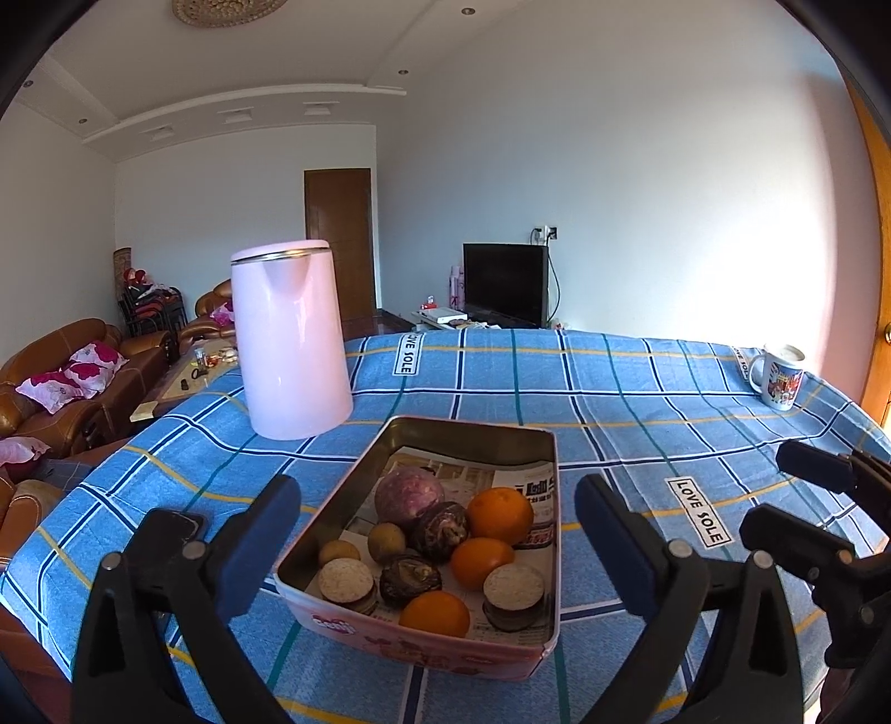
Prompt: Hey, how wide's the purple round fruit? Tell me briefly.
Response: About 51 millimeters, judging by the image.

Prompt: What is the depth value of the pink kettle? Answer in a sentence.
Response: I'd estimate 330 millimeters.

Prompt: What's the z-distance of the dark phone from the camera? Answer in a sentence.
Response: It's roughly 202 millimeters from the lens.

